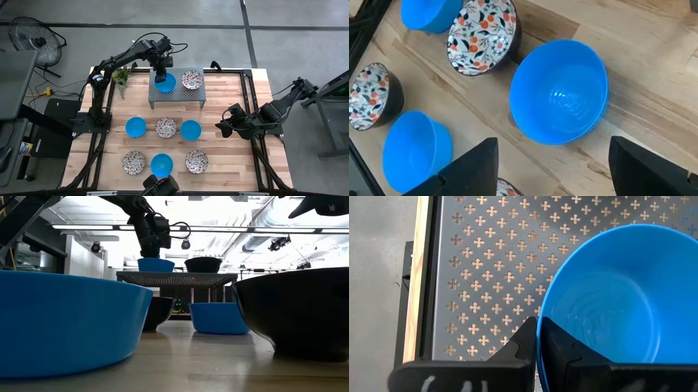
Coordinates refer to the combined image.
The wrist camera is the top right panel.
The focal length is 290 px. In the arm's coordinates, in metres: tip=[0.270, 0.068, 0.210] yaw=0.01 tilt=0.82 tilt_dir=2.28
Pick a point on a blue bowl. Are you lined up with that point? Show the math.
Blue bowl: at (561, 92)
Going straight down, the gripper lands at: (666, 162)
Offset right in the picture ≈ -0.112 m
Offset up in the picture ≈ 0.088 m
Picture right, in the arm's axes = (cos(yaw), sin(yaw)) = (cos(0.01), sin(0.01)) = (1.000, 0.010)
Picture up, in the arm's axes = (-sin(yaw), cos(yaw)) = (-0.010, 1.000)
Move = offset right × picture right + offset up × picture up = -0.112 × (1.000, 0.010) + 0.088 × (-0.010, 1.000) = (-0.113, 0.087) m
Target = tip + move = (0.270, 0.068) + (-0.113, 0.087) = (0.157, 0.155) m
Distance to move = √((-0.113)² + 0.087²) = 0.143 m
Lined up (within 0.02 m)? 0.143 ≥ 0.02, so no
